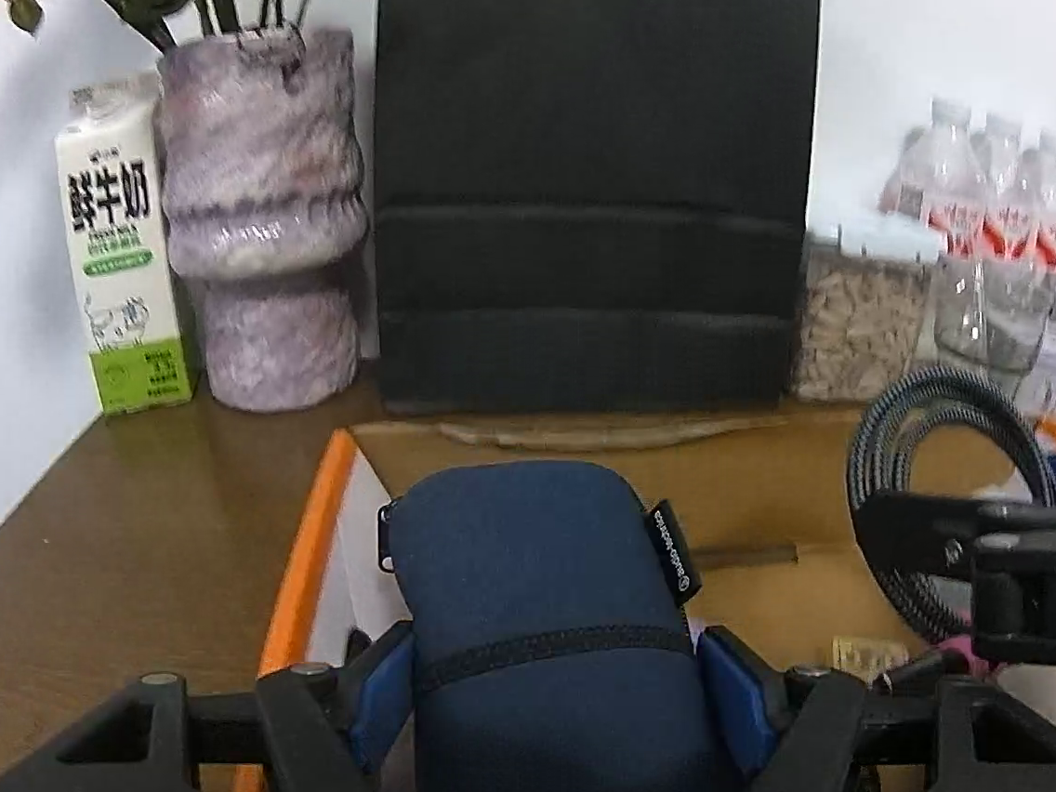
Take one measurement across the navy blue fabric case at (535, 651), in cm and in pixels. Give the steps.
Real size ≈ 5.6 cm
Edges: (415, 667), (687, 633)
Size in pixels = √((687 − 415)² + (667 − 633)²) = 274 px
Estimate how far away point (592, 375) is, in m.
0.422
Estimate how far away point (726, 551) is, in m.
0.301
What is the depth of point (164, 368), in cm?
42.1
